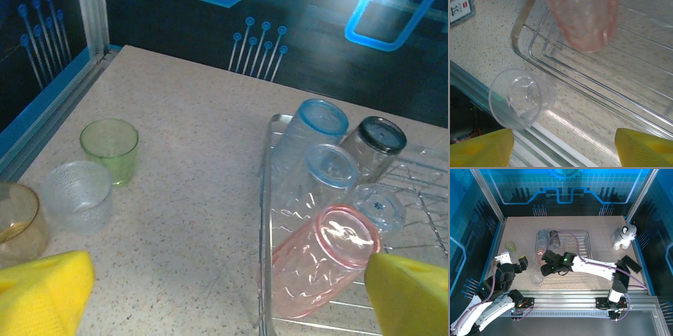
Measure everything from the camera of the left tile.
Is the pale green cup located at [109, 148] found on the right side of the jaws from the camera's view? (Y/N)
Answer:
N
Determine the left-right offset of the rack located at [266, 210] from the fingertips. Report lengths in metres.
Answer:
0.042 metres right
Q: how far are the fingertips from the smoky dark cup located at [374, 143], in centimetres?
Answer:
Roughly 30.8 centimetres
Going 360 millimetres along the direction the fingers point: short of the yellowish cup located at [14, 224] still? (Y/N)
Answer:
N
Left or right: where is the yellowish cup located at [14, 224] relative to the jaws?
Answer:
Left
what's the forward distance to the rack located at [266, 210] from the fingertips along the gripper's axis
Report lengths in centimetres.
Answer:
Roughly 18.1 centimetres
